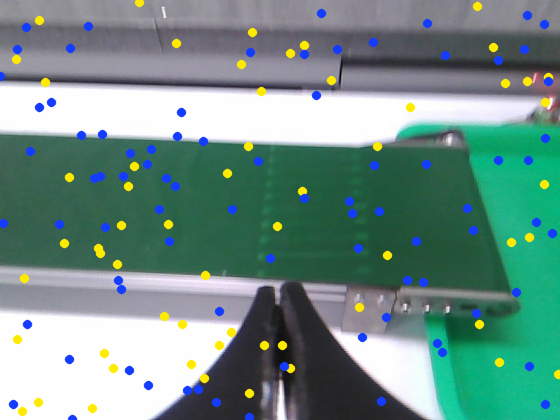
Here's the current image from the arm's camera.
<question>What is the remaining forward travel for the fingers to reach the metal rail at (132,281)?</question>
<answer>about 174mm</answer>
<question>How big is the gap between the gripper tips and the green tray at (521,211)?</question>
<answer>about 389mm</answer>
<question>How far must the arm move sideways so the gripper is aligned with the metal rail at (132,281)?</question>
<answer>109mm left</answer>
